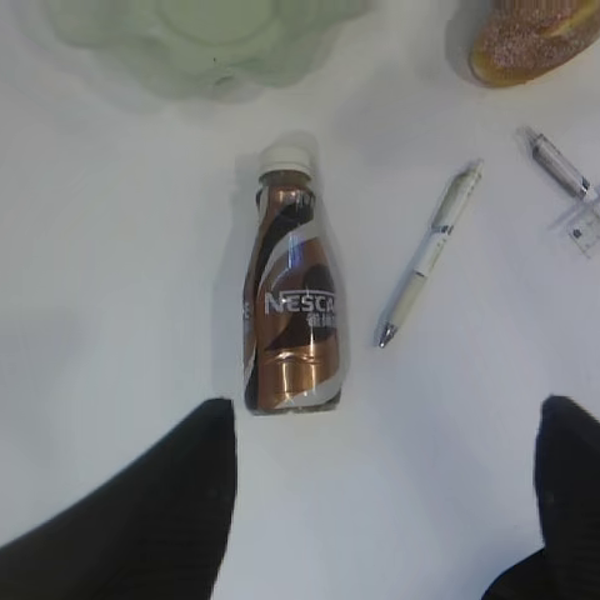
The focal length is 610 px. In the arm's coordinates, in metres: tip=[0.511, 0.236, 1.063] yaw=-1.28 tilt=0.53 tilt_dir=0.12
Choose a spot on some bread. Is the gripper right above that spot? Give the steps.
Bread: at (530, 36)
Spot straight below the gripper: (338, 396)
Offset right in the image ≈ 0.120 m
Offset up in the image ≈ 0.231 m
Image right, in the arm's axes = (cos(yaw), sin(yaw)) = (cos(-1.28), sin(-1.28)) = (0.287, -0.958)
Image up, in the arm's axes = (-sin(yaw), cos(yaw)) = (0.958, 0.287)
Move = offset right × image right + offset up × image up = 0.120 × (0.287, -0.958) + 0.231 × (0.958, 0.287) = (0.256, -0.049) m
Goal = tip + move = (0.511, 0.236) + (0.256, -0.049) = (0.767, 0.187) m
Distance to move = √(0.256² + (-0.049)²) = 0.261 m
Lined up (within 0.02 m)? 0.261 ≥ 0.02, so no
